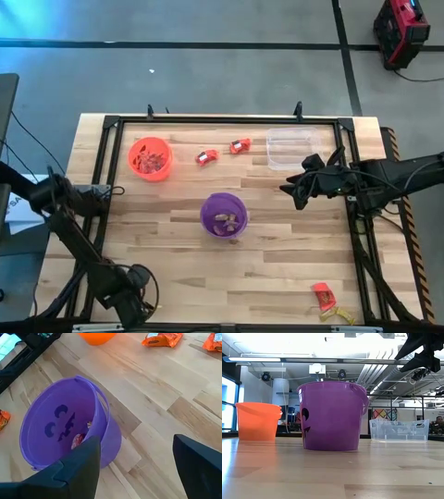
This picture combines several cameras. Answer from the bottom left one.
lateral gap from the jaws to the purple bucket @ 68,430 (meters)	left 0.120
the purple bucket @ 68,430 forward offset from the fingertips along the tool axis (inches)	10.0
